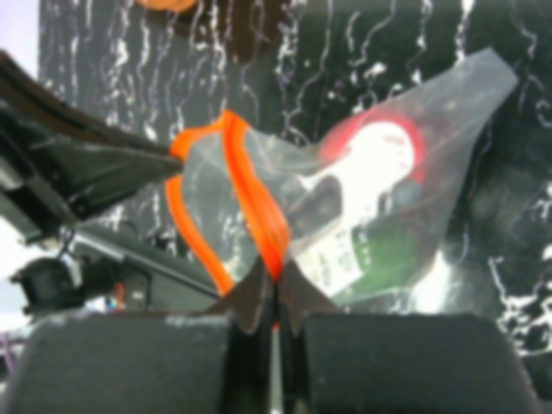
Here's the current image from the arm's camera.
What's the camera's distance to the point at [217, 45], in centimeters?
Approx. 44.6cm.

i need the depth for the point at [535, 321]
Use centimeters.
Approx. 31.4cm.

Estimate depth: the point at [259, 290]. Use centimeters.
Approx. 9.4cm.

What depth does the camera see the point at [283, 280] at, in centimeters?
Approx. 10.5cm.

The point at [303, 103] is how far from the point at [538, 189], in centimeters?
Approx. 25.2cm.

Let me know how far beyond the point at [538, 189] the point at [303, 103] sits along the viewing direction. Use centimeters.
Approx. 9.6cm.

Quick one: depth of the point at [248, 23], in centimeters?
Approx. 42.1cm.

